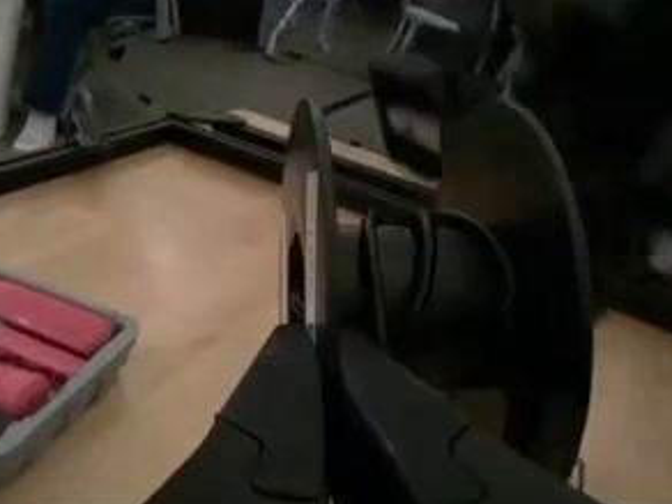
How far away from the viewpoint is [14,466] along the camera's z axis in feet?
0.923

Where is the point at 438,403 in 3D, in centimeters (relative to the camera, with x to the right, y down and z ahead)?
(1.1, 1.6, 8.1)

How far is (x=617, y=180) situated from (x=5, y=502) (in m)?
0.249

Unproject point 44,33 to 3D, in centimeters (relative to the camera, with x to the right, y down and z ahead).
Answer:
(-103.1, -77.4, 252.9)

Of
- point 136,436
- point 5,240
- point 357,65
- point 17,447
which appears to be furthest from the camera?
point 357,65

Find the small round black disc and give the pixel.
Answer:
(309, 219)

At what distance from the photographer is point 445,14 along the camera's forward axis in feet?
11.082

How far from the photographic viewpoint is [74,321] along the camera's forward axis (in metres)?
0.356

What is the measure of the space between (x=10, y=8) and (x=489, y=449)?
270.4 centimetres

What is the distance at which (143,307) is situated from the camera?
429 mm

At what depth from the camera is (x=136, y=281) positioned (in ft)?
1.494

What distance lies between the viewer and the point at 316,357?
0.096 meters

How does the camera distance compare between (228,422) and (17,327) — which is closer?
(228,422)

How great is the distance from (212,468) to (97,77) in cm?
342.2

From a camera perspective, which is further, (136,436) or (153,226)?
(153,226)

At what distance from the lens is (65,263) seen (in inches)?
17.88

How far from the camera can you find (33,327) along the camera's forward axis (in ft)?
1.156

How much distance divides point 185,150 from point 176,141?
0.050 ft
